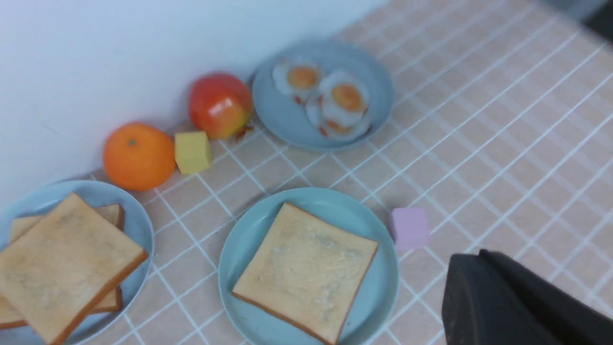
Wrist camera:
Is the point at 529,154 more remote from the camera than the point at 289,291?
yes

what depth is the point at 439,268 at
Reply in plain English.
Depth: 47.8 cm.

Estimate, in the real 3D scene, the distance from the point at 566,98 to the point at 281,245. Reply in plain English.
It's about 46.9 cm.

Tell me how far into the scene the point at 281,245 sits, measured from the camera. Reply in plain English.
It's about 43.7 cm away.

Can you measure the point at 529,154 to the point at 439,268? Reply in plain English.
My estimate is 21.3 cm.

